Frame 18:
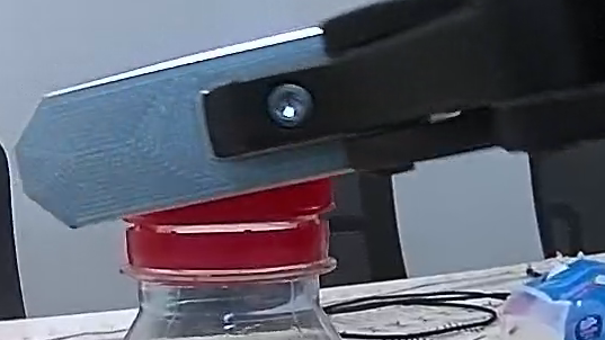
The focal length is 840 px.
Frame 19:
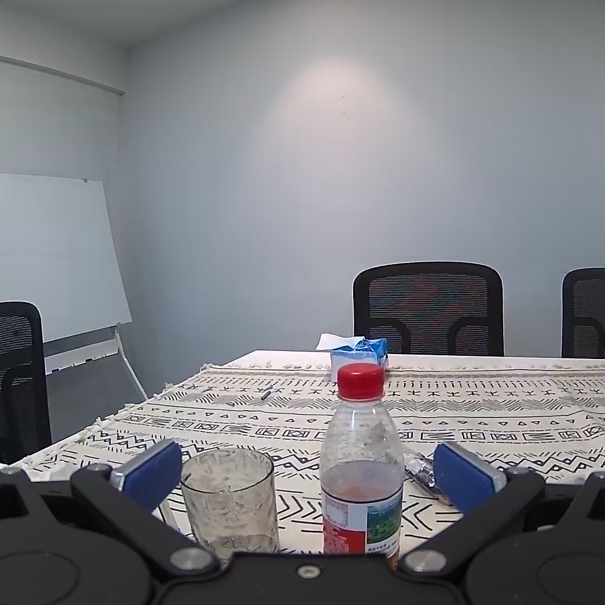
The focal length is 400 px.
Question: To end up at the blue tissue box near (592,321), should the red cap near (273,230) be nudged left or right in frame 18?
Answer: right

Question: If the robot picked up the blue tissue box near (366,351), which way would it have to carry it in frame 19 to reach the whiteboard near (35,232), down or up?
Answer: up

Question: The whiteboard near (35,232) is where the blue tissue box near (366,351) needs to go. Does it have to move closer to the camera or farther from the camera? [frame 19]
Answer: farther

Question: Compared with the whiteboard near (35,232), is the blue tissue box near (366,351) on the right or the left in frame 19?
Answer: right

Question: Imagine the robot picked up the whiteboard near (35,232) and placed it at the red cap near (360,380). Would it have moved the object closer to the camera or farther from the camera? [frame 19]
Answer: closer

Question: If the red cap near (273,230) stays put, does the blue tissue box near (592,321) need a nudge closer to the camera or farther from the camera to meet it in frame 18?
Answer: closer

